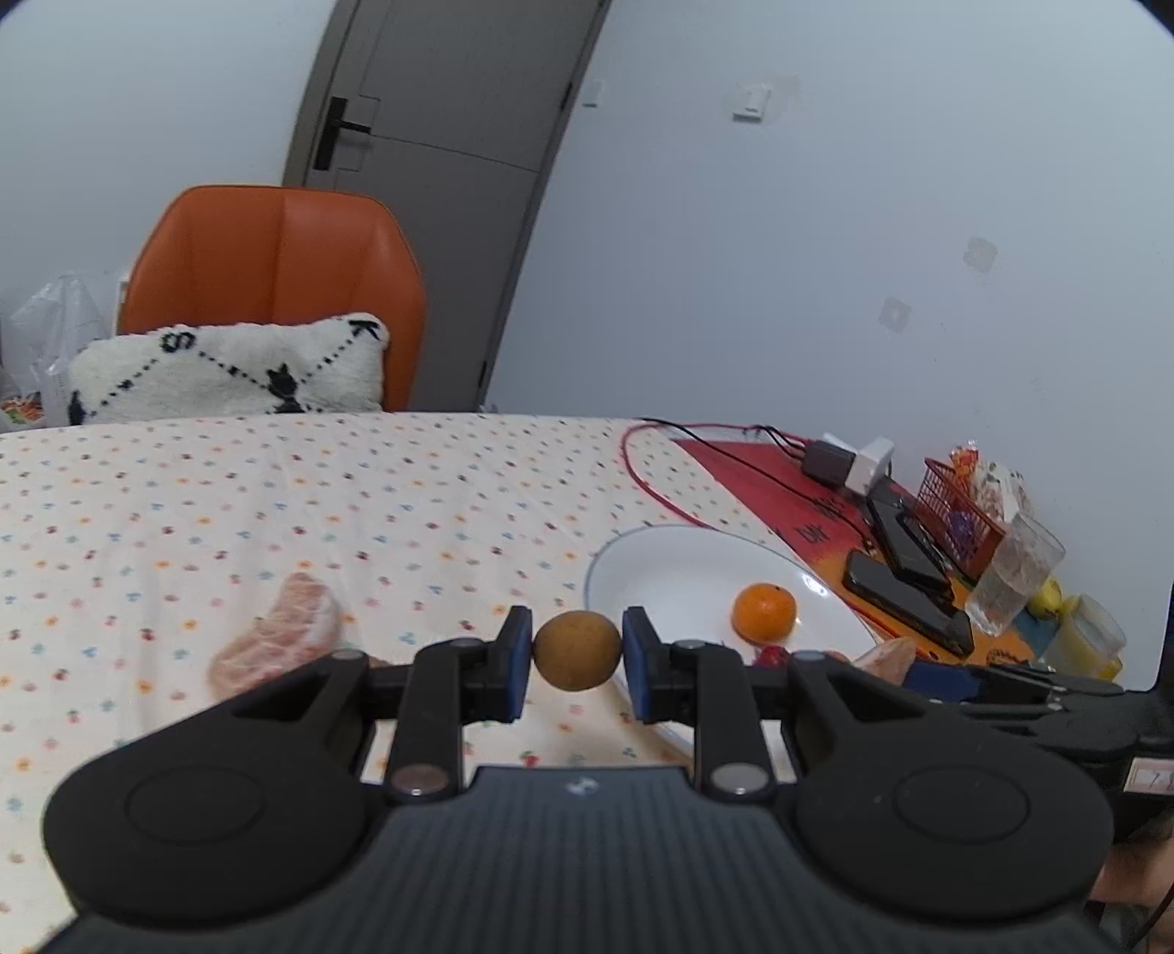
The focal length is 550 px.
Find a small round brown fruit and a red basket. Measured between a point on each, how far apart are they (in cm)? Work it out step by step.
Small round brown fruit: pixel (577, 650), depth ≈ 14.0 cm
Red basket: pixel (954, 514), depth ≈ 62.6 cm
Offset across the image ≈ 51.8 cm
Depth offset = 62.6 - 14.0 = 48.6 cm
Straight-line distance = √(offset across the image² + depth offset²) = √(51.8² + 48.6²) = 71.0 cm
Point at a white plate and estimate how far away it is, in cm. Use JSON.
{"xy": [660, 573], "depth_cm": 35.0}
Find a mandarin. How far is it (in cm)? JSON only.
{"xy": [763, 610], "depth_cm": 32.6}
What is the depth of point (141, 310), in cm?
51.6
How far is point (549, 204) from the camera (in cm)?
169.9
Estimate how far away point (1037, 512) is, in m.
0.626
